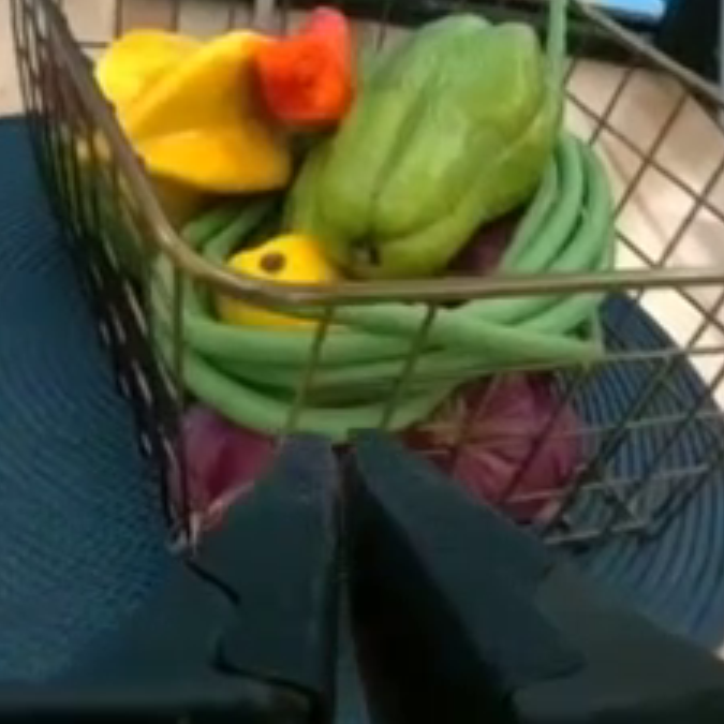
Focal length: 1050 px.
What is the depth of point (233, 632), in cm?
6.4
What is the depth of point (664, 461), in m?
0.38
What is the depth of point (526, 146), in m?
0.30
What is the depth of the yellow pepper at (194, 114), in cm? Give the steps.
Actual size ≈ 4.7 cm
Edge pixels: (194, 43), (194, 188)
Apparent size = 188 - 43 = 145 px
Distance from the camera = focal length * actual size / apparent size = 1050 * 4.7 / 145 = 34.0 cm
